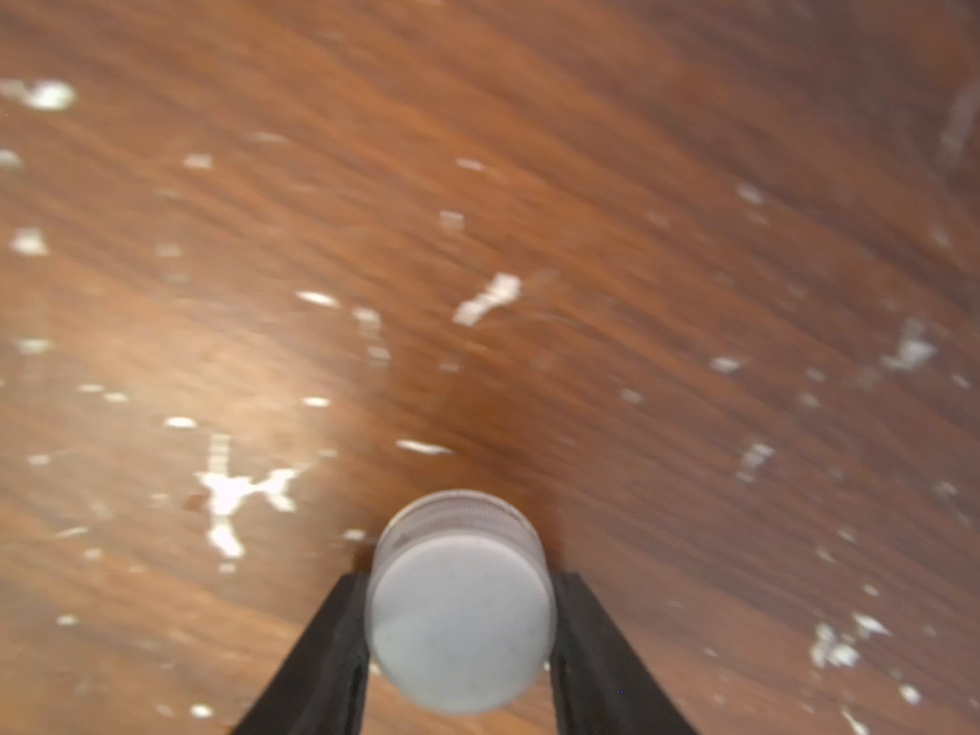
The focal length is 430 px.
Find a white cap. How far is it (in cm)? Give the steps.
Pixel: (460, 588)
Edges: (368, 602), (554, 602)
Span in pixels = 554 - 368 = 186 px
True span ≈ 3.6 cm
Depth = focal length * true span / span in pixels = 430 * 3.6 / 186 = 8.3 cm
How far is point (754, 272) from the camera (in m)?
0.088
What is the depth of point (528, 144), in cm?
8.2
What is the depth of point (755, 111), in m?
0.082
